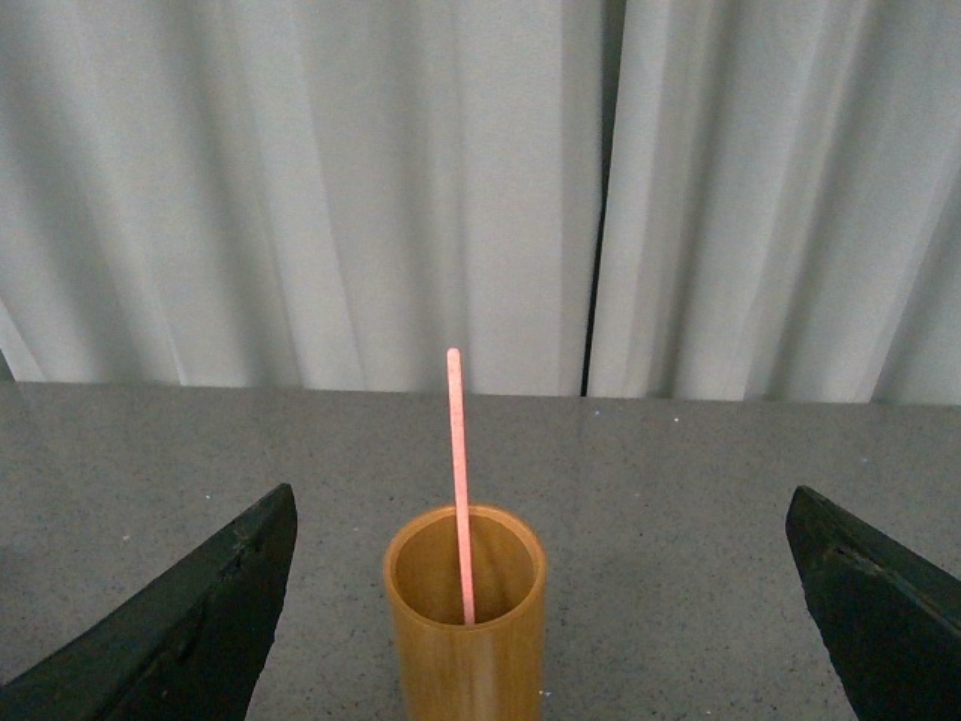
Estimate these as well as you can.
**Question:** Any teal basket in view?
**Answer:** no

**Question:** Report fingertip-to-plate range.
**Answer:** not visible

